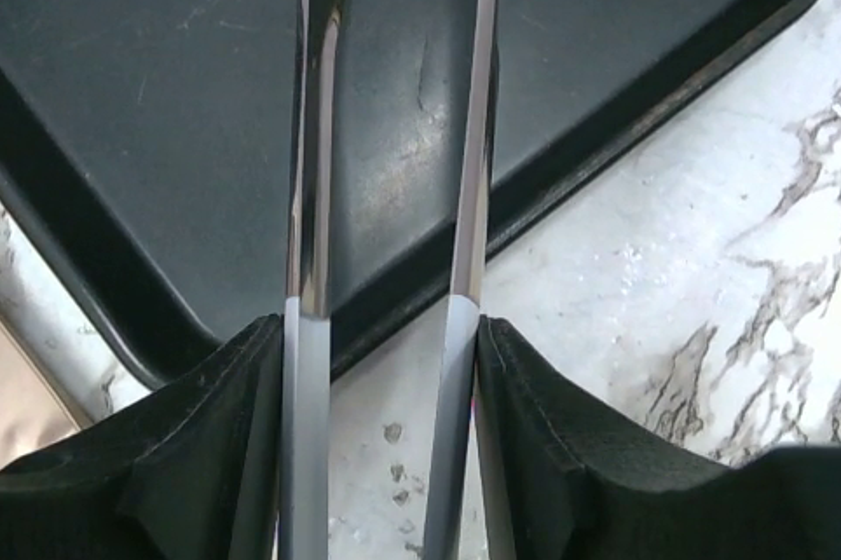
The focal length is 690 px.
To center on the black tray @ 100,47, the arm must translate left.
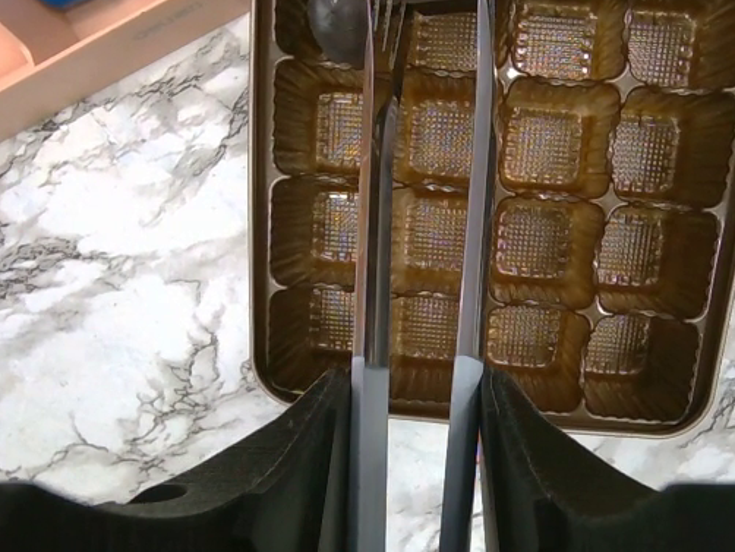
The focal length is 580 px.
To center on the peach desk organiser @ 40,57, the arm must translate left.
